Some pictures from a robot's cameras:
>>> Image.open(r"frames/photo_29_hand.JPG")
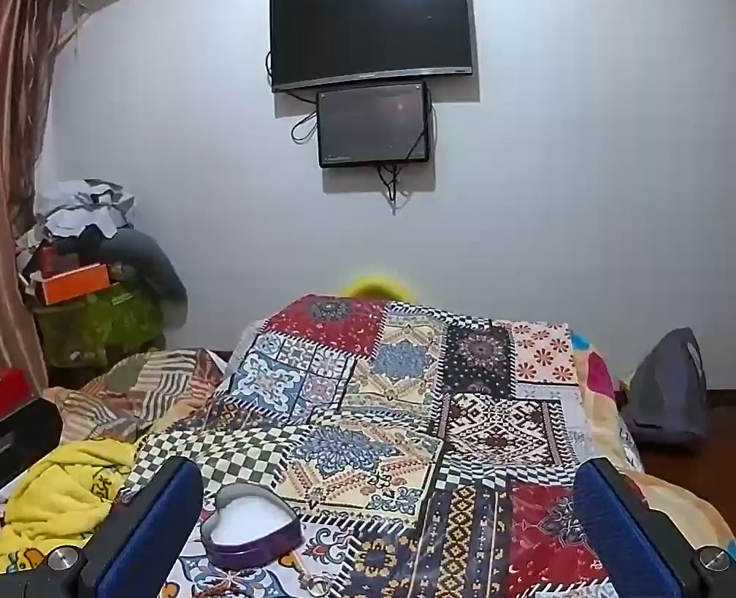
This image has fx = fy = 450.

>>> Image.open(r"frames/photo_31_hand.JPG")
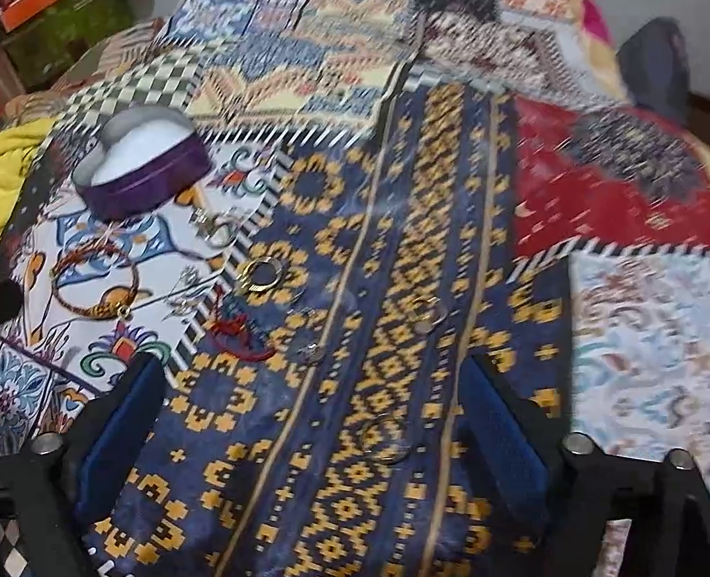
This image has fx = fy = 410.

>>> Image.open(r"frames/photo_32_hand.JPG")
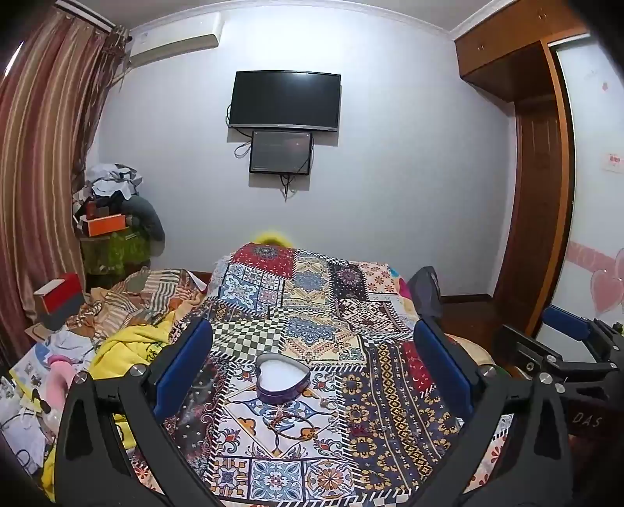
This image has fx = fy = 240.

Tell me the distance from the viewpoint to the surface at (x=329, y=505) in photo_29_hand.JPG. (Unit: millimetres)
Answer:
I'd estimate 445mm.
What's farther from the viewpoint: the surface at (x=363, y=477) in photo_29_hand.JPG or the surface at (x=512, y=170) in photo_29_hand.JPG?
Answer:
The surface at (x=512, y=170) in photo_29_hand.JPG is further.
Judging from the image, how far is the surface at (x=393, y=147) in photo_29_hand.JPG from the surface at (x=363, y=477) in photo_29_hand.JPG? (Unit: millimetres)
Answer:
Roughly 1270mm.
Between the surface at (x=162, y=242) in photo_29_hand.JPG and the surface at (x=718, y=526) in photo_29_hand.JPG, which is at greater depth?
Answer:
The surface at (x=162, y=242) in photo_29_hand.JPG is farther.
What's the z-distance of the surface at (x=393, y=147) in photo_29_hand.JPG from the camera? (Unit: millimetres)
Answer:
1513mm from the camera.
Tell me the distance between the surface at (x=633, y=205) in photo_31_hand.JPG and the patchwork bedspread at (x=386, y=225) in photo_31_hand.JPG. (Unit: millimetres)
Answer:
Best guess: 147mm.
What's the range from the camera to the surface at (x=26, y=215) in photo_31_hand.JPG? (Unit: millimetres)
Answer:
Approximately 285mm.
